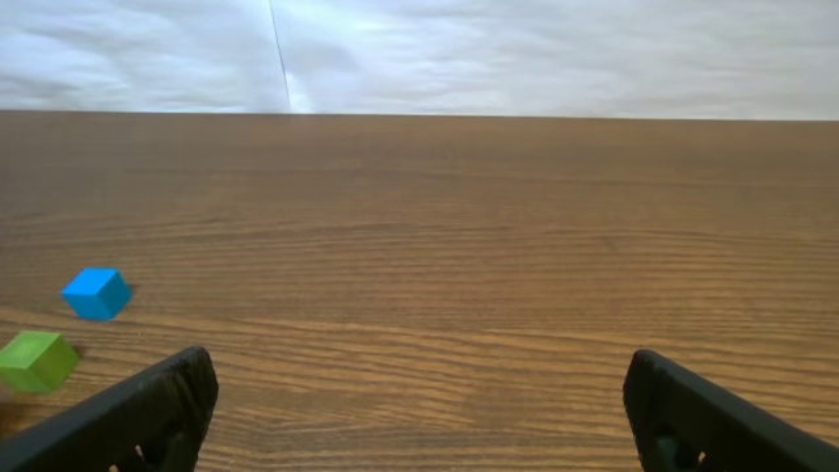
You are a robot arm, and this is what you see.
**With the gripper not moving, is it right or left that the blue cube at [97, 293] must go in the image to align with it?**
right

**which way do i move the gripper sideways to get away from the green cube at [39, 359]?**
right

